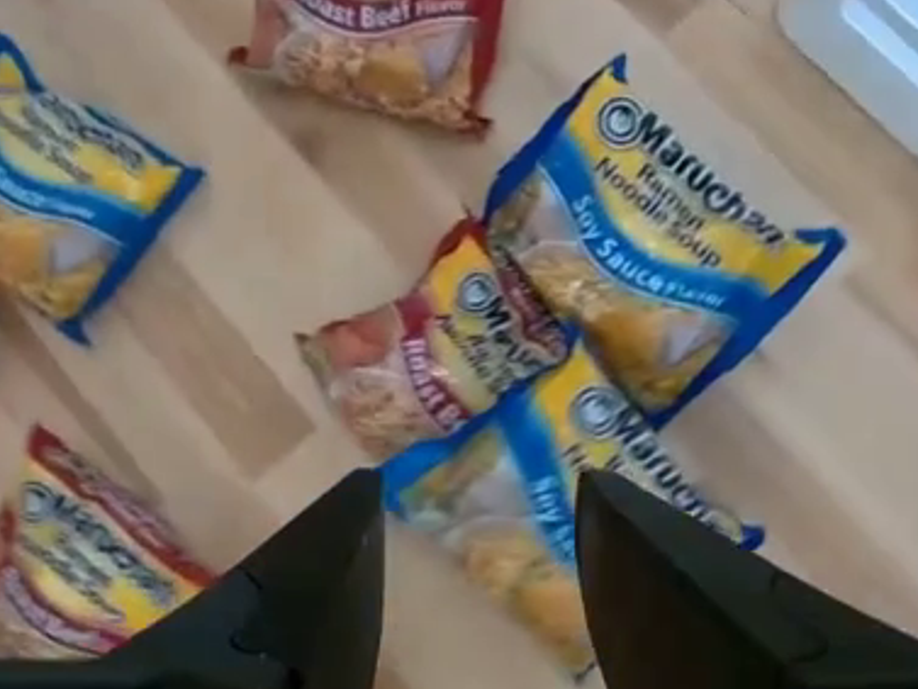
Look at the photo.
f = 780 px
Please report the left/right offset of the blue soy-sauce packet at column 656, row 244 from the gripper.
(a) right: 99 mm
(b) left: 99 mm
(a) right: 99 mm
How far forward along the approach axis does the blue soy-sauce packet at column 656, row 244 sit relative to the gripper's fingertips?
(a) 249 mm
(b) 148 mm
(a) 249 mm
